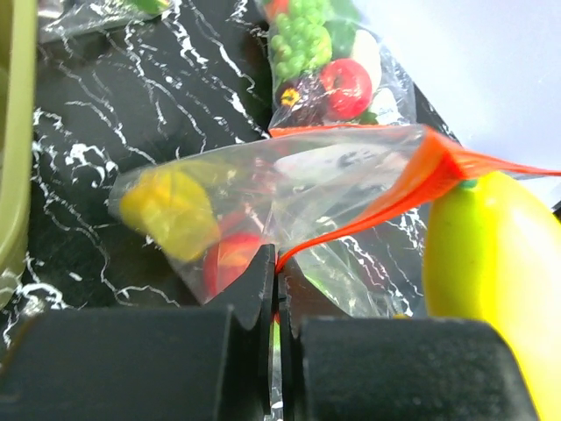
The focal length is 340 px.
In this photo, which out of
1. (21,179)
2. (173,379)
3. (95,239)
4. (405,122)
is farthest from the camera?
(405,122)

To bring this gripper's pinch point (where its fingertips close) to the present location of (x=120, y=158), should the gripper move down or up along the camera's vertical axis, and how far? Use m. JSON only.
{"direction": "up", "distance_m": 0.074}

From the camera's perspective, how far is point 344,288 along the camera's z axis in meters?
0.414

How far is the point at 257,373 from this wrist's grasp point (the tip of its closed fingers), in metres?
0.090

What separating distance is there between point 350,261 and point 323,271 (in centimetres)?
4.4

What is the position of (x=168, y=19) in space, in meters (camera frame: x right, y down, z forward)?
(-0.140, -0.241, 0.420)

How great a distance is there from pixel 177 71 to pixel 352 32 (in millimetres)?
269

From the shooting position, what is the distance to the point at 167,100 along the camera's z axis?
1.254 feet

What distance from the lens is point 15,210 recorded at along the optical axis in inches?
5.37

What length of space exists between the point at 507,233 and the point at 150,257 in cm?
29.5

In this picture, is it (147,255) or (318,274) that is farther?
(318,274)

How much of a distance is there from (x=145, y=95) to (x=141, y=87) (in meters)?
0.011

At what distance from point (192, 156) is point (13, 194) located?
0.209m

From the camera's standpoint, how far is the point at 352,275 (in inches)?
16.77

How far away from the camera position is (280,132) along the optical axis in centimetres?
40.8

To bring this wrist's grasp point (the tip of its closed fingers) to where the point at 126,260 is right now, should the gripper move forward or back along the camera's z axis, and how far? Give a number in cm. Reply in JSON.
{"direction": "forward", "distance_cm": 15.8}

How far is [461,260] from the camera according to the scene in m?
0.091

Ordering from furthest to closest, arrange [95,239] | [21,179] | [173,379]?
[95,239] > [21,179] > [173,379]

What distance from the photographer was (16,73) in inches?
6.06

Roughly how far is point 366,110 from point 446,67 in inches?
11.67

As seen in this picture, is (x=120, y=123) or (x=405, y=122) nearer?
(x=120, y=123)

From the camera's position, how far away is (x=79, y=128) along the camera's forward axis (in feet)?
1.066

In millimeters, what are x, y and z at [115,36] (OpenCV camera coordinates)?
(-186, -198, 377)

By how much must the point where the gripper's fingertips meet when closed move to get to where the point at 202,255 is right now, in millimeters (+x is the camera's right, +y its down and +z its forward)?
(-66, 17, 144)

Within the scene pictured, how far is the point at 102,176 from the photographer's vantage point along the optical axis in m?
0.321

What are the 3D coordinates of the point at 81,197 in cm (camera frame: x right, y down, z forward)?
(-18.1, -1.4, 30.6)
